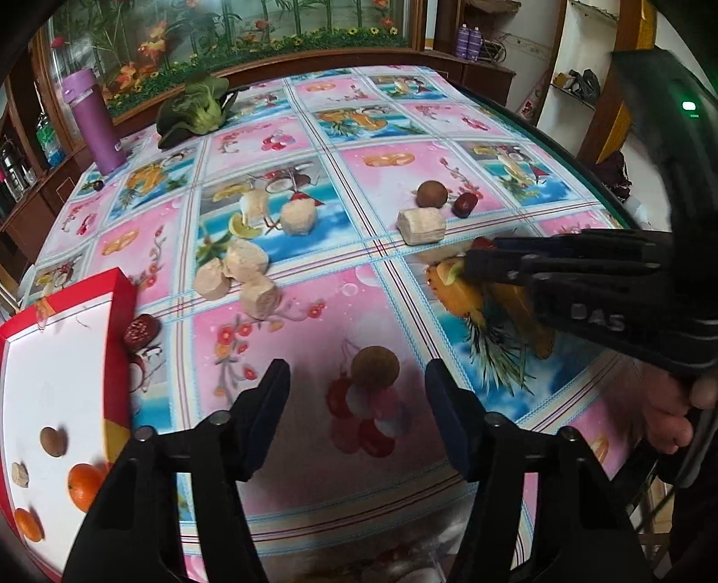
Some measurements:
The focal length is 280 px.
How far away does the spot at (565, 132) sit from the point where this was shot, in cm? 89.1 centimetres.
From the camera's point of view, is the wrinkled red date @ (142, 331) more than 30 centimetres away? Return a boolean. False
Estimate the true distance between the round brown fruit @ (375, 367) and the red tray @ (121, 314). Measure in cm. 17.0 centimetres.
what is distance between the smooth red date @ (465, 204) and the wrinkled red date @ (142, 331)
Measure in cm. 24.9 centimetres.
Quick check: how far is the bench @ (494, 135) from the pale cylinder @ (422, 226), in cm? 28.0 centimetres.
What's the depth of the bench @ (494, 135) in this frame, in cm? 31.1 centimetres.
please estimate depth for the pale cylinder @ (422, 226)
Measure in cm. 17.0 centimetres.
